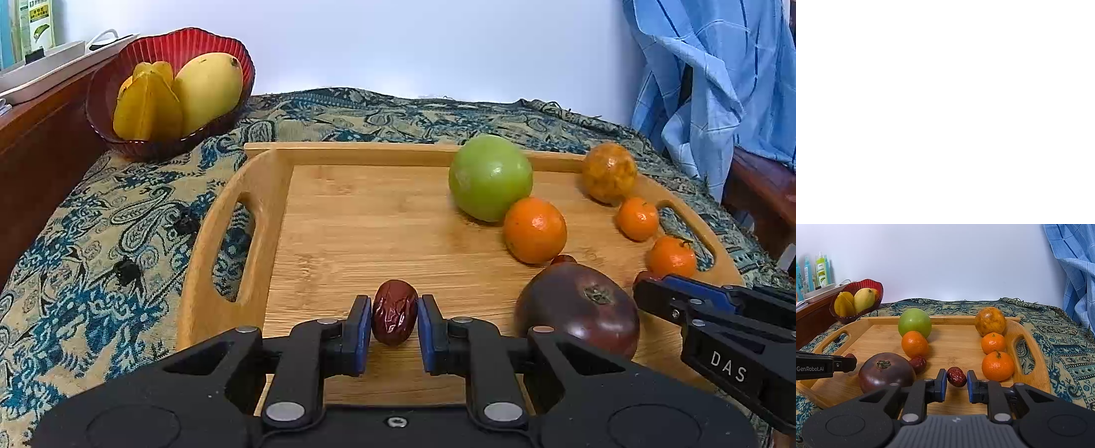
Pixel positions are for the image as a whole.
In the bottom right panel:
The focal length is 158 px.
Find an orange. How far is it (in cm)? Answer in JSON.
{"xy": [914, 344], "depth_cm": 21.2}
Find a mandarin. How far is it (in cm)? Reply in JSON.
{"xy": [998, 366], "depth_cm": 17.7}
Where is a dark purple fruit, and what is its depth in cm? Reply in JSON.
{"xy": [887, 371], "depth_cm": 14.5}
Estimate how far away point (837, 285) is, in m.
0.561
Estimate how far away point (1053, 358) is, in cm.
22.7
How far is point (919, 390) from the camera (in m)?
0.082
